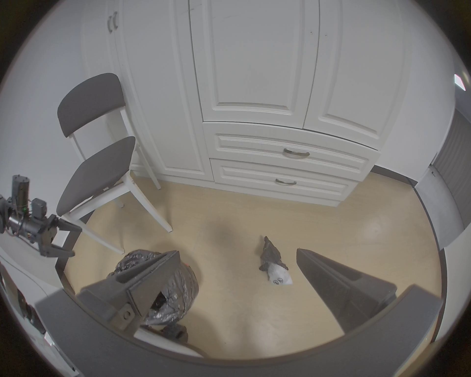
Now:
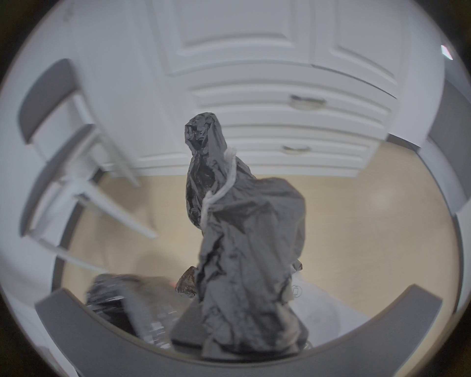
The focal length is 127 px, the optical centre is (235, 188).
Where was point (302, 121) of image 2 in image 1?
[291, 165]
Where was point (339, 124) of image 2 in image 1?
[320, 170]
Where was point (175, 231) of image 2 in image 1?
[187, 229]
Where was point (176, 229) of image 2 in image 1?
[188, 227]
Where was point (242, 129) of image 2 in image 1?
[247, 164]
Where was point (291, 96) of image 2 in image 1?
[284, 149]
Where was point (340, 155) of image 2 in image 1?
[321, 191]
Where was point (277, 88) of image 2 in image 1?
[274, 143]
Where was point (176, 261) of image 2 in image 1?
[185, 251]
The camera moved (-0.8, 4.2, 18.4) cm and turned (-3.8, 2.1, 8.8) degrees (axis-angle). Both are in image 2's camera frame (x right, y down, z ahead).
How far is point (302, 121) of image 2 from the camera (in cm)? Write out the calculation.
In image 1: (291, 165)
Lens distortion: too large to triangulate
Depth ≈ 35.3 cm
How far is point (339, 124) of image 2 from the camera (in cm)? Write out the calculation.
In image 1: (320, 170)
Lens distortion: too large to triangulate
Depth ≈ 33.2 cm
